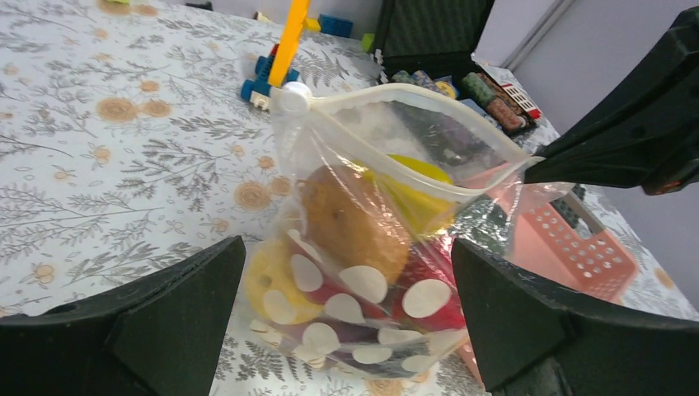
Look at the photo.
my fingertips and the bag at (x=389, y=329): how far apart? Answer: About 3.6 inches
